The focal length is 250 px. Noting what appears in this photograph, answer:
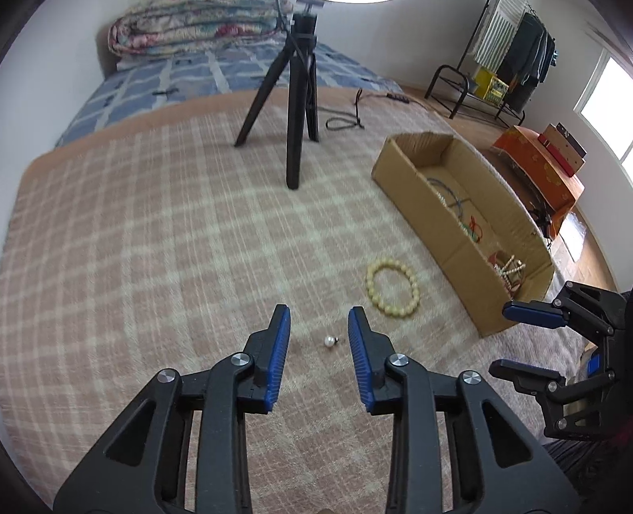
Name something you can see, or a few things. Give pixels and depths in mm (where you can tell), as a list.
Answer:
- pearl (329, 341): 189 mm
- checked blanket (156, 238): 209 mm
- cardboard box (416, 181): 236 mm
- bead bracelet (392, 288)
- tripod (296, 118): 235 mm

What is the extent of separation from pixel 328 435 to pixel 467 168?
397 mm

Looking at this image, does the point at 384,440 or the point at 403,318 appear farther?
the point at 403,318

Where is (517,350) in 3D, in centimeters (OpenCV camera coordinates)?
(25.3, 12.0, 21.8)

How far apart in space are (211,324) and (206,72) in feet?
2.19

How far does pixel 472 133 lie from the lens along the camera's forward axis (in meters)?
1.43

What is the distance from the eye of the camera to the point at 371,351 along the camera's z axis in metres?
0.09

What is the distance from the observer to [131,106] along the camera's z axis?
1.184 feet

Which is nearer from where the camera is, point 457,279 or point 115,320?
point 115,320

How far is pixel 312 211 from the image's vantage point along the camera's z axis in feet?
0.86

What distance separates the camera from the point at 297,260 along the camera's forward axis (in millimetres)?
227

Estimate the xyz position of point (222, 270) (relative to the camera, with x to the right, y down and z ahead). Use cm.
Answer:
(-8.3, 1.2, 20.8)

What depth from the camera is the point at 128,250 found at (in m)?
0.20

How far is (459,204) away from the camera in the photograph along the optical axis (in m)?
0.31

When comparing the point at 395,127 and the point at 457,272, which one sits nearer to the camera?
the point at 457,272

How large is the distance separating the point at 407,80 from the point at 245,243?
2204 millimetres

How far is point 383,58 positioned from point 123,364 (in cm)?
212.4

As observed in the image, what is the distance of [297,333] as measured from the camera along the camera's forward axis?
0.19 meters
